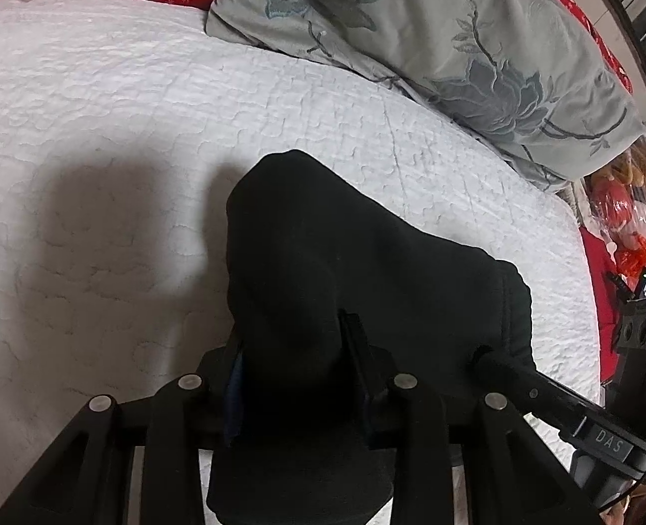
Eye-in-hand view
**Pick the nearer of the spot at <230, 361> and the spot at <88, 46>. Answer in a sentence.**
The spot at <230, 361> and the spot at <88, 46> differ in depth, and the closer of them is the spot at <230, 361>.

**How long would a straight line from the spot at <551, 271> to the spot at <338, 496> be? Answer in a sentence.**
The segment joining the spot at <551, 271> and the spot at <338, 496> has a length of 398 mm.

**What is the true 3D distance from the spot at <230, 361> to the spot at <344, 430>? Answer in a sentence.**
Going straight from the spot at <230, 361> to the spot at <344, 430> covers 47 mm.

**What depth does the camera see the spot at <338, 496> at? Answer in a sentence.**
Judging by eye, the spot at <338, 496> is 87 mm from the camera.

**Any idea how far the spot at <88, 46> is from the spot at <378, 194>? Answer in a sentence.**
In the real scene, the spot at <88, 46> and the spot at <378, 194> are separated by 289 mm, point to point.

